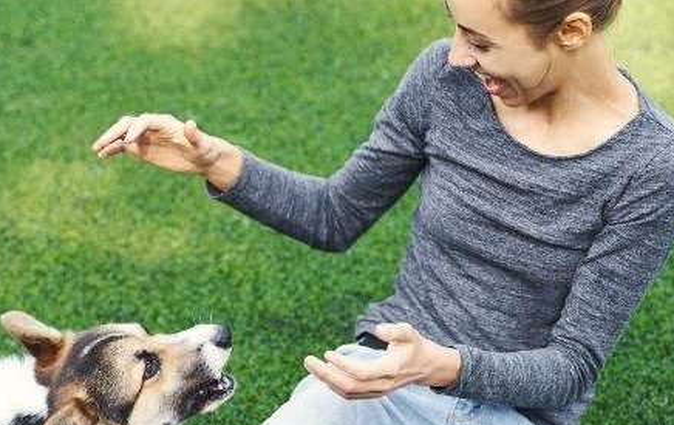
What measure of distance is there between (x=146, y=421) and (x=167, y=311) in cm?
80

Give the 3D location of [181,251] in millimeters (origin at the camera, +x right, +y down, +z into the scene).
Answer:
(-507, 126, 3600)

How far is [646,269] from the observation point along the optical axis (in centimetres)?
245

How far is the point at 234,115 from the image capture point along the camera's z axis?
4075mm

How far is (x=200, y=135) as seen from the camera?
2640mm

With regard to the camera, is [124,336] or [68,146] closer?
[124,336]

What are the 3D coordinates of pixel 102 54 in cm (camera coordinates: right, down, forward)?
(-92, -62, 432)

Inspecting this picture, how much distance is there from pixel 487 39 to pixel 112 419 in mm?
1211

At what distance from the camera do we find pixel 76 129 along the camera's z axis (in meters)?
4.03

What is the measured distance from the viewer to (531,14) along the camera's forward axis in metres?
2.29

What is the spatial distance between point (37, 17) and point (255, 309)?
5.91ft

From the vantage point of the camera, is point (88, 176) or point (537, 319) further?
point (88, 176)

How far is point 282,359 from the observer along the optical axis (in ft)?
10.9

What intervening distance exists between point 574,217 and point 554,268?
0.13 m

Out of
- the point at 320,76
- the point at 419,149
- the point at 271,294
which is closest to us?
the point at 419,149

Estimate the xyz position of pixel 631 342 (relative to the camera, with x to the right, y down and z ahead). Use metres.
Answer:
(0.88, 0.39, 3.41)

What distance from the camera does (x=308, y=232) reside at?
285 centimetres

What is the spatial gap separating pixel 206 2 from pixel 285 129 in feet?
2.69

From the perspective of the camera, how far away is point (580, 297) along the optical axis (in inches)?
97.6

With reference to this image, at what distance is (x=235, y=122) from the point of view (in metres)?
4.05

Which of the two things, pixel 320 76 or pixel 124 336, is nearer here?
pixel 124 336

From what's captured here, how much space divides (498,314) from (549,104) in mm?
490

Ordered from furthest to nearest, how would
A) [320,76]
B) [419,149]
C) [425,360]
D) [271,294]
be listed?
[320,76] → [271,294] → [419,149] → [425,360]
